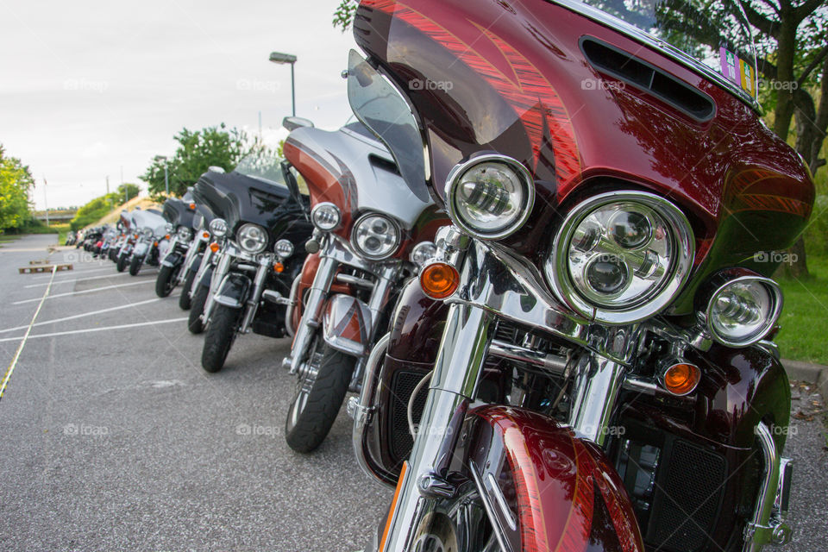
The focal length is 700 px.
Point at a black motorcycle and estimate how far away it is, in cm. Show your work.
Pixel: (248, 254)
Endpoints: (217, 370), (266, 161)
Span in the image = √((266 - 217)² + (370 - 161)²) = 215 px
Actual span ≈ 132.8 cm
Distance = focal length · actual span / span in the image = 700 · 132.8 / 215 = 432.4 cm
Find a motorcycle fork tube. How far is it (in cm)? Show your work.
Pixel: (312, 310)
Endpoints: (291, 373), (330, 256)
Span in the image = √((330 - 291)² + (373 - 256)²) = 123 px
Actual span ≈ 53.7 cm
Distance = focal length · actual span / span in the image = 700 · 53.7 / 123 = 305.6 cm
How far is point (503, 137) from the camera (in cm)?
155.8
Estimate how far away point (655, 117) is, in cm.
151.3
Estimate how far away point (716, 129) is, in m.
1.574
